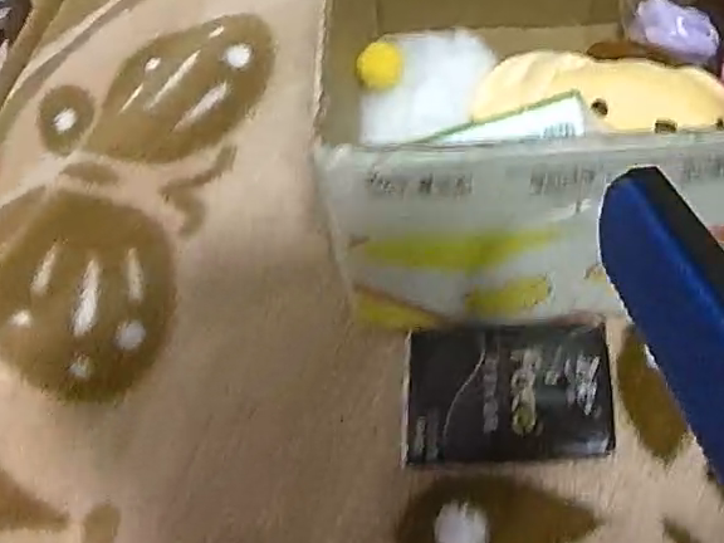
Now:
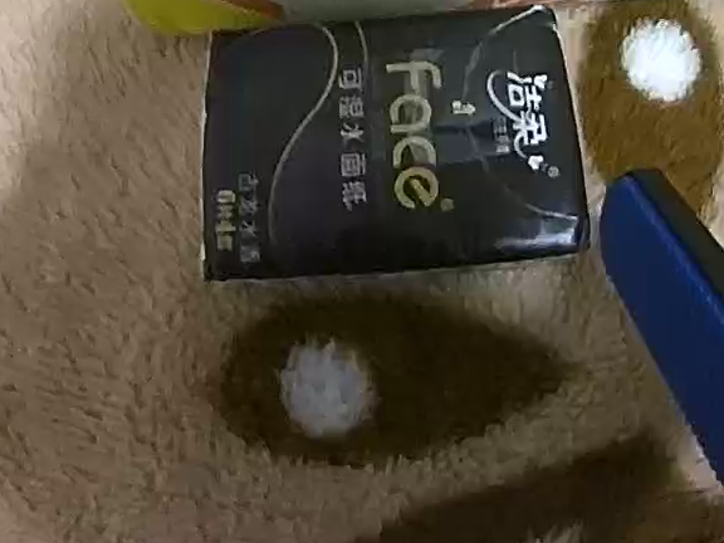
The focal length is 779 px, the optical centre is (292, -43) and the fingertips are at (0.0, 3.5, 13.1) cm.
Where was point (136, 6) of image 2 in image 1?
[362, 312]
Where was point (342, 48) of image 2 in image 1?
[487, 344]
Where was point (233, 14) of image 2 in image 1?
[423, 321]
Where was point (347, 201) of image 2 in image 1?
[486, 428]
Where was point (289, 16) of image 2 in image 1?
[457, 324]
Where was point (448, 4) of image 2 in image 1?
[545, 317]
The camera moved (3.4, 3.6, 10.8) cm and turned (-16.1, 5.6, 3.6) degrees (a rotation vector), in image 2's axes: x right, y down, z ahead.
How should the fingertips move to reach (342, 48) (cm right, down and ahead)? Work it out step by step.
Match in image 1: (487, 344)
Lens distortion: too large to triangulate
Depth ≈ 13.6 cm
Right of the camera = (x − centre x) × depth ÷ focal length = (342 − 292) × 13.6 ÷ 779 = 0.9 cm
Down from the camera = (y − centre y) × depth ÷ focal length = (48 − (-43)) × 13.6 ÷ 779 = 1.6 cm
From the fingertips = (right, down, depth) − fingertips = (0.9, 1.6, 13.6) − (0.0, 3.5, 13.1) = (0.9, -1.9, 0.5) cm
Between the fingers? maybe
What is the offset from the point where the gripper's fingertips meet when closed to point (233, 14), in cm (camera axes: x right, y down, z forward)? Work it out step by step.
Match in image 1: (423, 321)
Lens distortion: too large to triangulate
Depth ≈ 15.2 cm
Right of the camera = (x − centre x) × depth ÷ focal length = (233 − 292) × 15.2 ÷ 779 = -1.2 cm
Down from the camera = (y − centre y) × depth ÷ focal length = (14 − (-43)) × 15.2 ÷ 779 = 1.1 cm
From the fingertips = (right, down, depth) − fingertips = (-1.2, 1.1, 15.2) − (0.0, 3.5, 13.1) = (-1.2, -2.4, 2.1) cm
Between the fingers? no
